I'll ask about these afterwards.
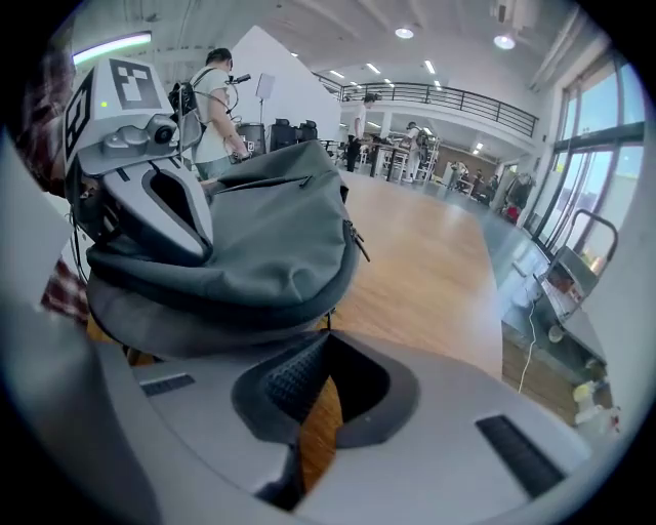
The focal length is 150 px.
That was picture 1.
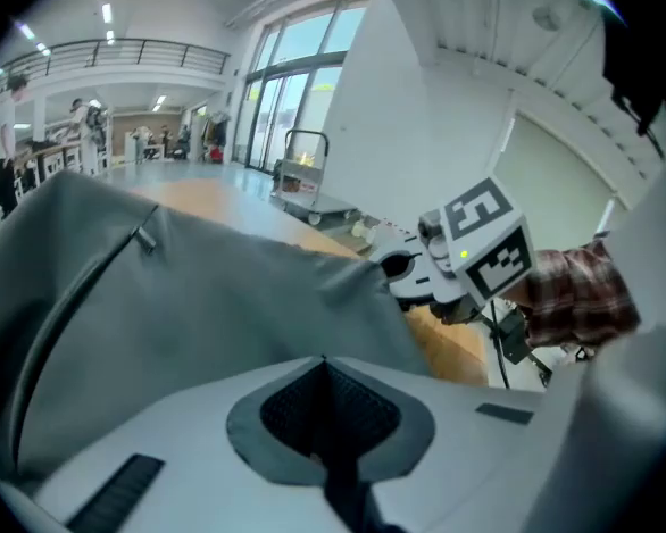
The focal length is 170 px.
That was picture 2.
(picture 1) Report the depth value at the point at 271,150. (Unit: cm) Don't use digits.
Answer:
Two hundred eighty-two centimetres
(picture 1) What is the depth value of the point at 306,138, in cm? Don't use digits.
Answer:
Two hundred ninety-six centimetres
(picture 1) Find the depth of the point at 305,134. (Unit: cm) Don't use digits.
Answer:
Two hundred ninety-two centimetres
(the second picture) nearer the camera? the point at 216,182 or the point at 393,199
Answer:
The point at 216,182
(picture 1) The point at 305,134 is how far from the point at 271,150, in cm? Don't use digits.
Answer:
Eighty-six centimetres
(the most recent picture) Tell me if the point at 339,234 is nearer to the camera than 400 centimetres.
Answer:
Yes
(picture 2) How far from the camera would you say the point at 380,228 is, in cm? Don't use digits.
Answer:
Two hundred twenty-five centimetres
